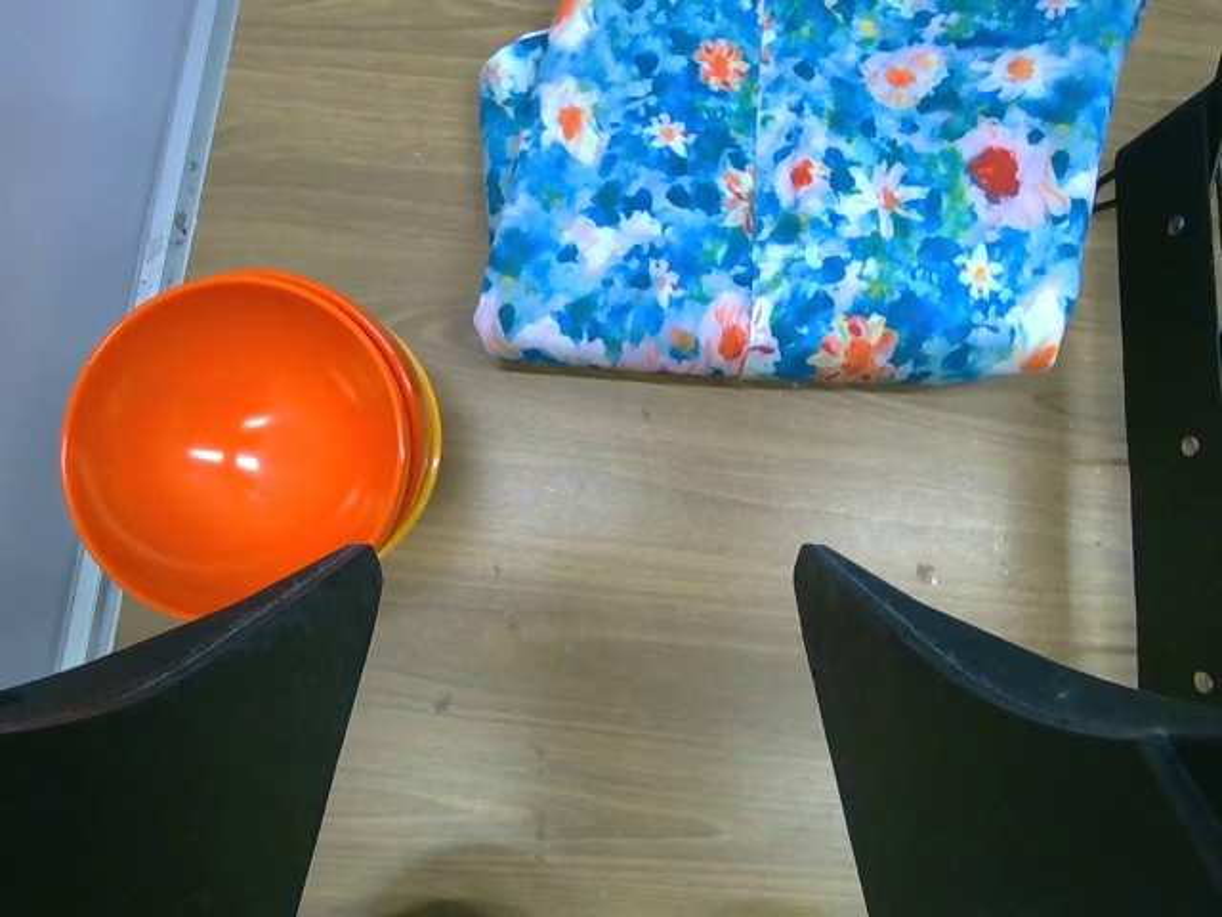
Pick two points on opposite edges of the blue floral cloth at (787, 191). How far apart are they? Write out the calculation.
Actual size ≈ 25.7 cm
Opposite edges: (487, 191), (1093, 191)
Size in the image = 1093 − 487 = 606 px
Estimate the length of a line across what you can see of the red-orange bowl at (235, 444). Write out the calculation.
Actual size ≈ 11.0 cm
Opposite edges: (67, 501), (389, 369)
Size in the image = √((389 − 67)² + (501 − 369)²) = 348 px
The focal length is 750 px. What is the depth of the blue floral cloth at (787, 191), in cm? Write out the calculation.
Depth = focal length × actual size / size in the image = 750 × 25.7 / 606 = 31.8 cm
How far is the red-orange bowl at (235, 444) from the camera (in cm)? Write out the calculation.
Depth = focal length × actual size / size in the image = 750 × 11.0 / 348 = 23.7 cm
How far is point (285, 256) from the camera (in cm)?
34.6
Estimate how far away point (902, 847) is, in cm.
9.6
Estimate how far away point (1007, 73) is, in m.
0.32
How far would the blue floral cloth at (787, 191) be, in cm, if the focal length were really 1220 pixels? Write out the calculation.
Depth = focal length × actual size / size in the image = 1220 × 25.7 / 606 = 51.7 cm
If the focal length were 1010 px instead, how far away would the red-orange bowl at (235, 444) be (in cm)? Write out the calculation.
Depth = focal length × actual size / size in the image = 1010 × 11.0 / 348 = 31.9 cm
